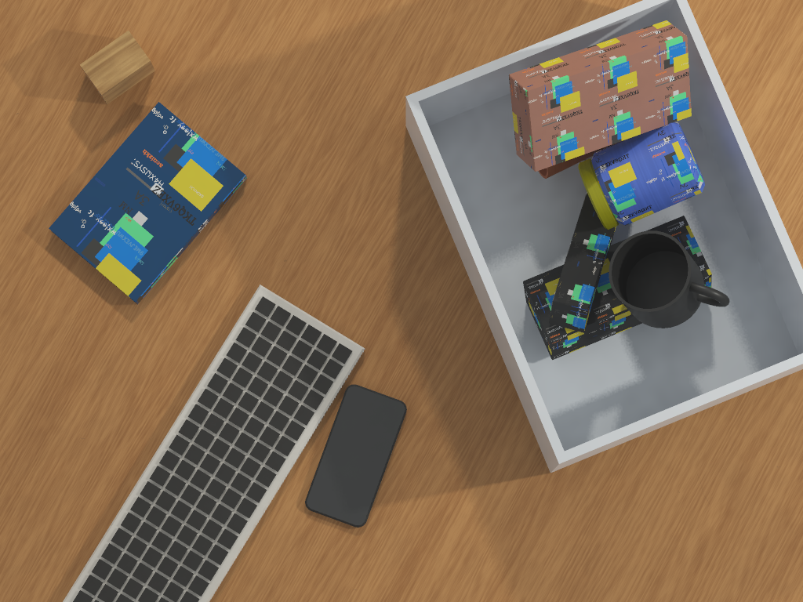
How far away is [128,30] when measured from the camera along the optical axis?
2.908 metres

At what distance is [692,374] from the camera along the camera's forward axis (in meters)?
2.916

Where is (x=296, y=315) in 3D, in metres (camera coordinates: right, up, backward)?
(-0.111, -0.015, -2.913)

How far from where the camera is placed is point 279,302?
2915 mm

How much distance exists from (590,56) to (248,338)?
0.479 m

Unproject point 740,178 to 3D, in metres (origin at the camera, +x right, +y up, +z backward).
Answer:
(0.348, 0.126, -2.838)

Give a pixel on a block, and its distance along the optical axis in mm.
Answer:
(118, 67), 2903 mm

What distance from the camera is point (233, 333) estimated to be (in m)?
2.911

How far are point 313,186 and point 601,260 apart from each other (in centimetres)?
32.9

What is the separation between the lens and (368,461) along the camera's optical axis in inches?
114.21

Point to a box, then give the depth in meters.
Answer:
(601,95), 2.738 meters

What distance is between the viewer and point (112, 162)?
2927 mm

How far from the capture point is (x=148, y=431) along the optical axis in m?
2.914

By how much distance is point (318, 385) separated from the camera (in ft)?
9.519

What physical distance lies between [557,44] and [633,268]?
0.245m

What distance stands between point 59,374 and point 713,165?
0.727 m
